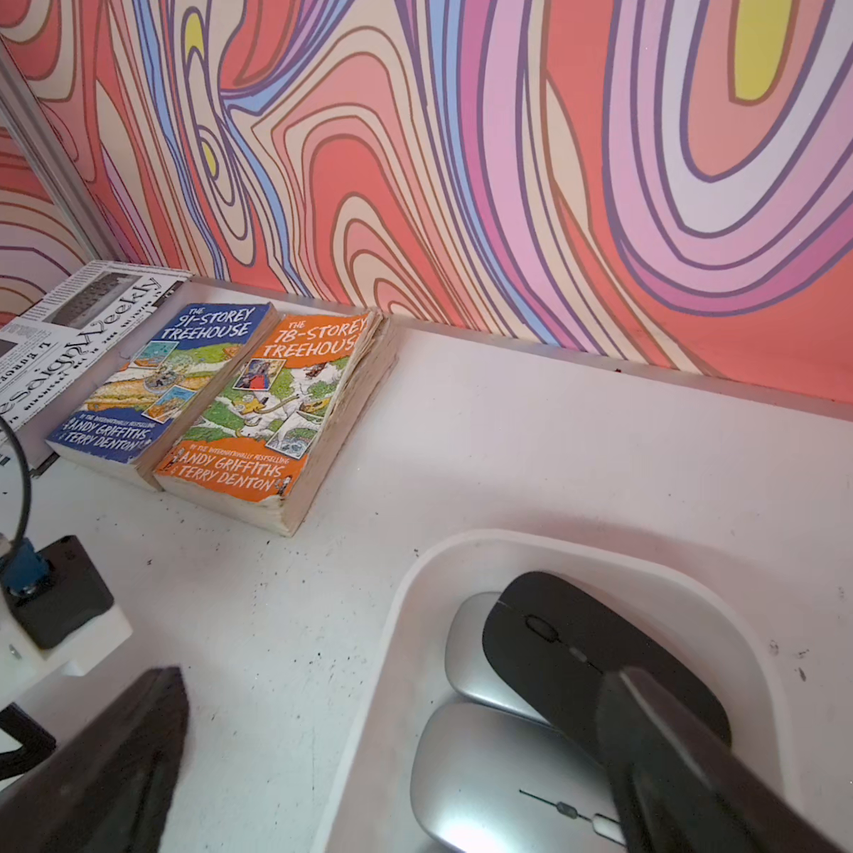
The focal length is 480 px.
> Is the left half of the image free of the black mouse seen at <555, 637>?
Yes.
> If this image were rotated 180 degrees, which side of the black mouse seen at <555, 637> would the gripper be on, left or right?
Right.
> Coming at the silver mouse seen at <507, 789> from the side nearest the gripper: is that from the left or right in the image?
Left.
